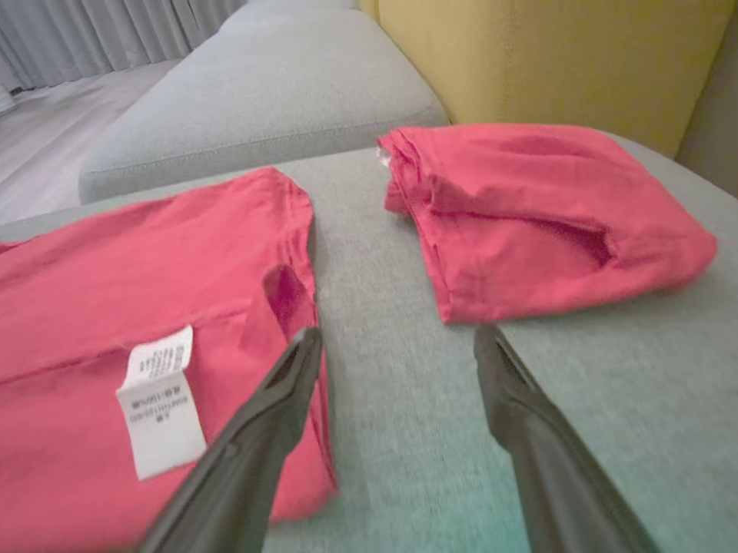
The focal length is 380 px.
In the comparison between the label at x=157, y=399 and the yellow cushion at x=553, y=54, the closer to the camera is the label.
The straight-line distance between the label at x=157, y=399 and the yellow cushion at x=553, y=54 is 0.501 m.
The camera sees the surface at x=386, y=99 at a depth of 0.549 m.
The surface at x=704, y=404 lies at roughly 0.131 m from the camera.
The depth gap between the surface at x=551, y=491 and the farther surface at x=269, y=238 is 0.168 m.
